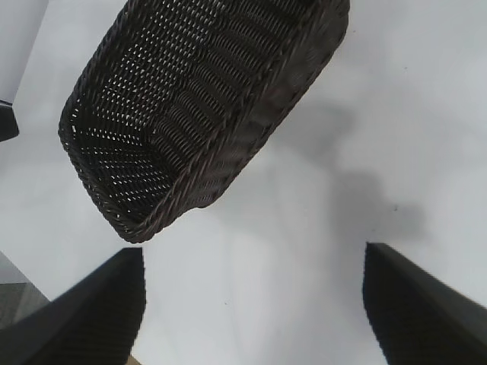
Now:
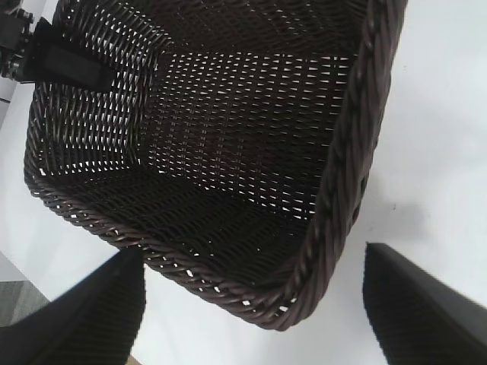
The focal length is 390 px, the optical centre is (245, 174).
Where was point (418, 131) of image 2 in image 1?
[419, 133]
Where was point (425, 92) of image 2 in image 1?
[427, 94]
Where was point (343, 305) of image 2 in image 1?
[344, 306]
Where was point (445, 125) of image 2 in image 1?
[446, 127]
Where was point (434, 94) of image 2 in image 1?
[436, 96]
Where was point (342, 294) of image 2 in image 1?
[343, 295]
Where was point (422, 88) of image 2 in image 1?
[424, 90]
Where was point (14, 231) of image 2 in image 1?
[16, 231]
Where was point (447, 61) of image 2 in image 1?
[448, 63]
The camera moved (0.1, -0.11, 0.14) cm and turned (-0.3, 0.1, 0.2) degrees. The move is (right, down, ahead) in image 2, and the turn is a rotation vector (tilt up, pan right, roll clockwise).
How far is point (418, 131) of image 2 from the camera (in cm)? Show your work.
In image 1: (419, 133)
Lens distortion: small
Corrected for the turn = (419, 133) rotated by (0.3, -0.1, -0.2) degrees = (418, 130)
Disparity in y = 130 − 131 = -1 px, too small to triangulate
Depth ≈ 29.1 cm
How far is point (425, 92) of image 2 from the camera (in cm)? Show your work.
In image 1: (427, 94)
Lens distortion: small
Corrected for the turn = (427, 94) rotated by (0.3, -0.1, -0.2) degrees = (426, 91)
Disparity in x = 426 − 425 = 1 px, too small to triangulate
Depth ≈ 29.3 cm
